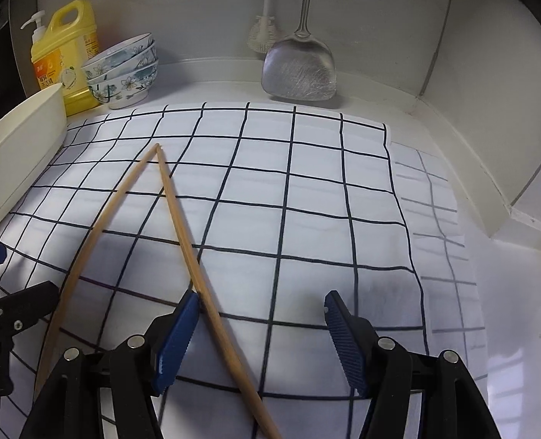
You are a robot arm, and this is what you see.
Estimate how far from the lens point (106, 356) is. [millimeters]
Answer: 60 millimeters
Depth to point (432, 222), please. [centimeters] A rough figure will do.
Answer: 17 centimeters
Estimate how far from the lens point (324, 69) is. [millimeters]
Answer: 244 millimeters
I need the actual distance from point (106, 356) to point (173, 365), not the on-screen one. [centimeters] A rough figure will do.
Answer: 3 centimeters
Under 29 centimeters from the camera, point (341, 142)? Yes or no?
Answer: Yes
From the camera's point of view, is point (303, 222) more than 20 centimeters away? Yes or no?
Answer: No
